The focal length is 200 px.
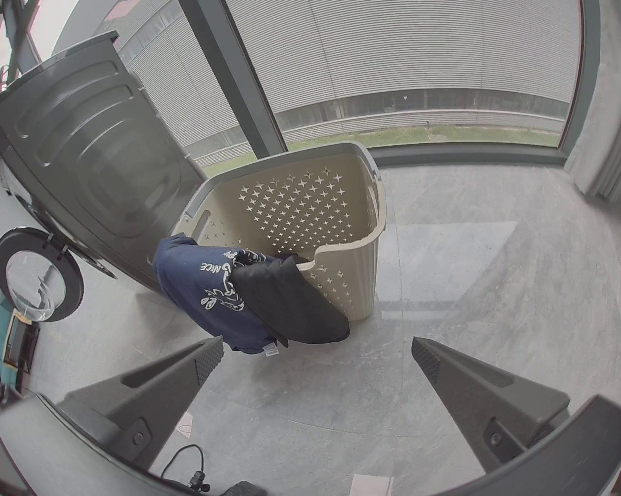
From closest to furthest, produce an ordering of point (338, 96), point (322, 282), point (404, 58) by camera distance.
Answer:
1. point (322, 282)
2. point (404, 58)
3. point (338, 96)

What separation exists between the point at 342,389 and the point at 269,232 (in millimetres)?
458

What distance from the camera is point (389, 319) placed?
483mm

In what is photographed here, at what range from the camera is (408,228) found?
61.9cm

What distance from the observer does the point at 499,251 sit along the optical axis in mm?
470

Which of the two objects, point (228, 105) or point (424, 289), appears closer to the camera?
point (424, 289)

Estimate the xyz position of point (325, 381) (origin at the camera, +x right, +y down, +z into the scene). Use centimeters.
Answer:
(3.5, 32.4, 44.2)

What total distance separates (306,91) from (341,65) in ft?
0.578

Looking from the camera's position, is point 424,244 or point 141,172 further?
point 424,244

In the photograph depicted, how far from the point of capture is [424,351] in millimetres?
90

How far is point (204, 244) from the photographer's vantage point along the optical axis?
0.423 m

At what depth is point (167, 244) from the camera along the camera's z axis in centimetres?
30.4

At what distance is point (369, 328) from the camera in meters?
0.485

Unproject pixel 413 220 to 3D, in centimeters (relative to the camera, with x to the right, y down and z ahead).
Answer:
(34.4, -8.8, 62.7)

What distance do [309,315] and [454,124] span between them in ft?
3.123

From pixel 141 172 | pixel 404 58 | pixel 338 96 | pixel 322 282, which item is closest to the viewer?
pixel 322 282

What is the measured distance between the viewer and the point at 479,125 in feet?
2.060

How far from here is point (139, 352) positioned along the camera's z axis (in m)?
0.630

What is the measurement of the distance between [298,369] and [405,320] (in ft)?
0.972

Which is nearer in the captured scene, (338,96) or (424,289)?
(424,289)

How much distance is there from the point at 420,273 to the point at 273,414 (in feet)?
1.762

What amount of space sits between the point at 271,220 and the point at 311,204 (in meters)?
0.125

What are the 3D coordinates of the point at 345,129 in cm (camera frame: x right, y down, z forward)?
(15.1, -51.5, 79.5)
